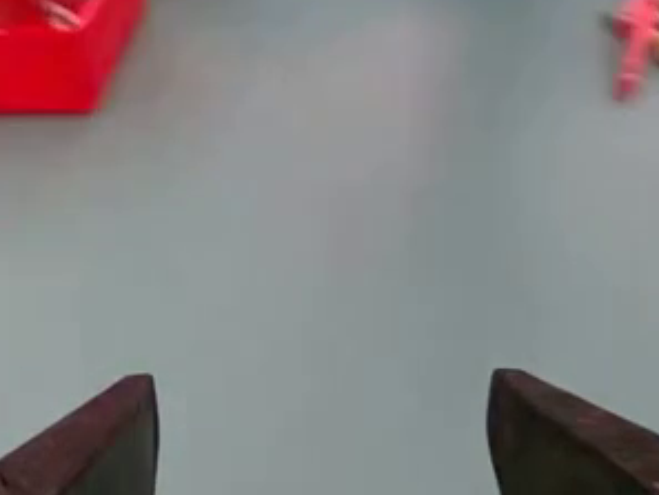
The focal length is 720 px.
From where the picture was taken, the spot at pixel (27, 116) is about 15.4 in away.
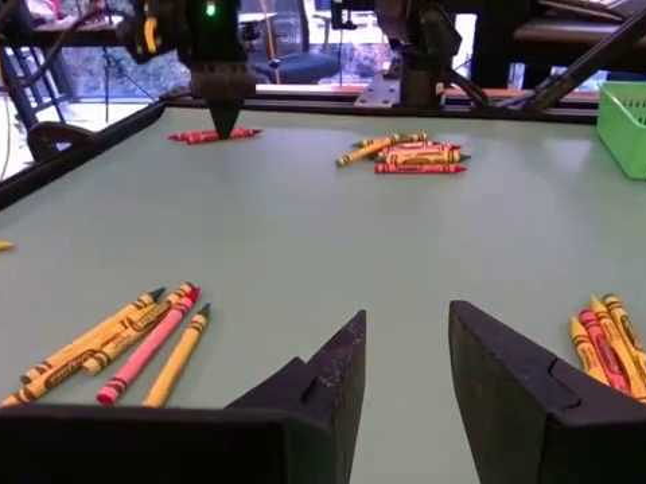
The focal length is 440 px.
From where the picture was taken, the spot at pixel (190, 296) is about 11.5 in away.
